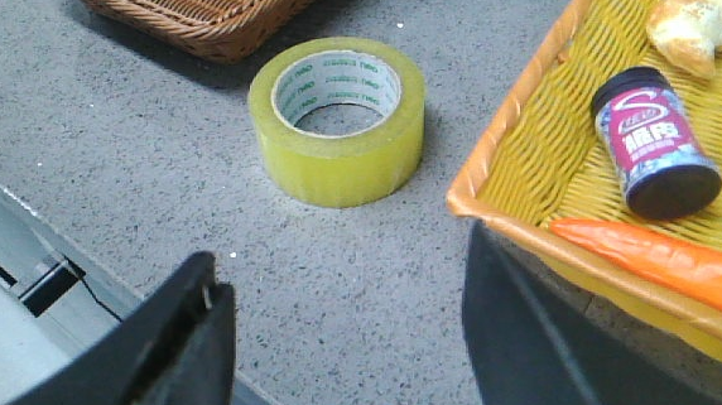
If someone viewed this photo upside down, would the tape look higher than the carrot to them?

no

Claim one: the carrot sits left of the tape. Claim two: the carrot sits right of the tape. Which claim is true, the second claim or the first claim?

the second claim

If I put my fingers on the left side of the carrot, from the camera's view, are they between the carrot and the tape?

yes

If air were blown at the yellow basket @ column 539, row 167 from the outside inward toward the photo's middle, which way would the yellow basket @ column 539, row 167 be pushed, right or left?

left

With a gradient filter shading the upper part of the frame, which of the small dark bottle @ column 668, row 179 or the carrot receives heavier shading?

the small dark bottle

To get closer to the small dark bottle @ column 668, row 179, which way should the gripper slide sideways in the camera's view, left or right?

right

